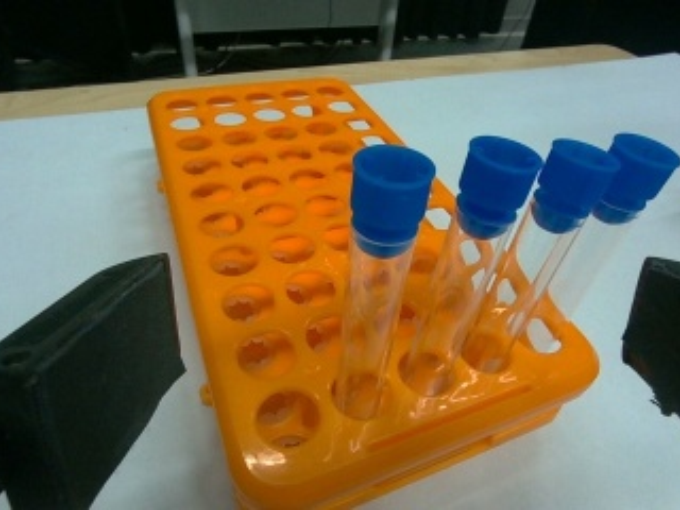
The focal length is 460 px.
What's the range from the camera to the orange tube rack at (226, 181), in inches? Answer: about 8.4 inches
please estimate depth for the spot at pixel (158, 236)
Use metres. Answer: about 0.253 metres
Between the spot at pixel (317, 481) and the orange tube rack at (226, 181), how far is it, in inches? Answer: about 5.5 inches
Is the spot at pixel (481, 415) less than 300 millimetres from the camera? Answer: yes
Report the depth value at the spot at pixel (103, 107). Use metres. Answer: about 0.389 metres
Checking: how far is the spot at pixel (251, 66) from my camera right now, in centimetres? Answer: about 196.1 centimetres
